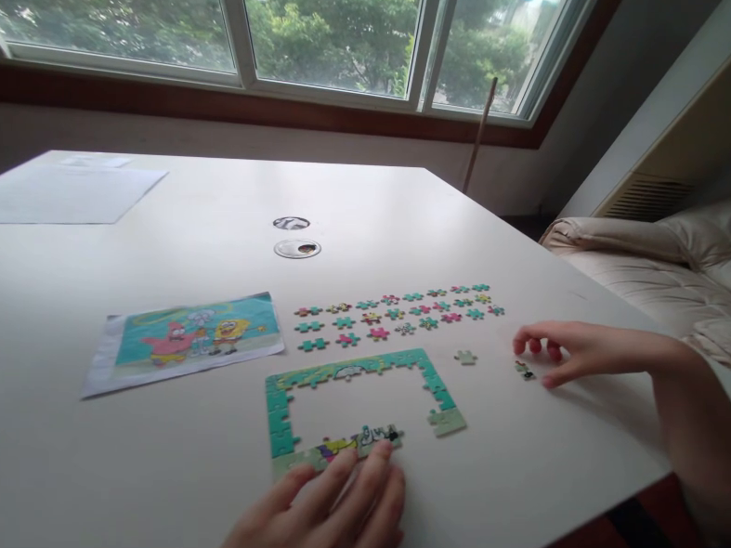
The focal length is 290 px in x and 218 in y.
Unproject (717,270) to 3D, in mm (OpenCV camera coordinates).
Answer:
(1730, -22, 1164)

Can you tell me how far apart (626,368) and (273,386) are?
0.972ft

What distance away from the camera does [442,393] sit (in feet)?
0.83

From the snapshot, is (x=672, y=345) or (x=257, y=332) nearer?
(x=672, y=345)

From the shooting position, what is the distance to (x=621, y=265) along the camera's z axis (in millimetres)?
1178

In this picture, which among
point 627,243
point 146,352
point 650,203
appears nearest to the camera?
point 146,352

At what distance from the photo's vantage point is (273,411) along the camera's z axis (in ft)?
0.79

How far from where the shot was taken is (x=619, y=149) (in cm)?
130.4

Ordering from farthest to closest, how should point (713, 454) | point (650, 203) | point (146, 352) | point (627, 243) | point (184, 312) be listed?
point (650, 203) → point (627, 243) → point (184, 312) → point (146, 352) → point (713, 454)

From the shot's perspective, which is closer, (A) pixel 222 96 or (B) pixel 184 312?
(B) pixel 184 312

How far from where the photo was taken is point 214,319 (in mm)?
329

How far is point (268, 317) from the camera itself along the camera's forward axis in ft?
1.08

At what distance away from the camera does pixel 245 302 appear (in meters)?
0.35

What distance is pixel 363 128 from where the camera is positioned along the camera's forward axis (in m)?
1.40

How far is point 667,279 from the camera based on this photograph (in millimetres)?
1113

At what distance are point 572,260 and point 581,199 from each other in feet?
2.26

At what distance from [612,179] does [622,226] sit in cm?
39.2

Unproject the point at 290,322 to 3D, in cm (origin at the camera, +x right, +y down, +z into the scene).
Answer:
(-7.9, 7.2, 32.8)

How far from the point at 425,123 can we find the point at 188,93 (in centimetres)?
99.2

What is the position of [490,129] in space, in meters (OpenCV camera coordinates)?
(0.684, -1.033, 1.494)

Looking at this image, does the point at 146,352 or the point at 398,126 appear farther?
the point at 398,126

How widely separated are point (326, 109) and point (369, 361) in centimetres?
149.1

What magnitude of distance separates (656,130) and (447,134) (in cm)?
95.4
